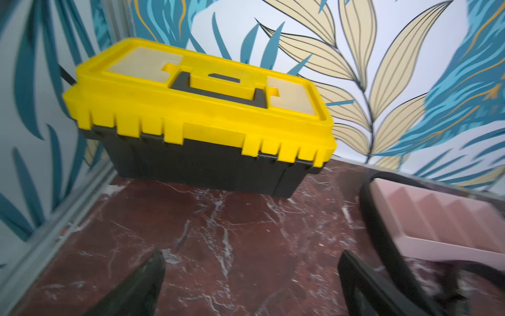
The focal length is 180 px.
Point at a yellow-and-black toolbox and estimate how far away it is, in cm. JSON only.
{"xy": [199, 117], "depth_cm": 22.1}
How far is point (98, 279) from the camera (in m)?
0.224
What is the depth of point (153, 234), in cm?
27.2
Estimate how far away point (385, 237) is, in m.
0.320
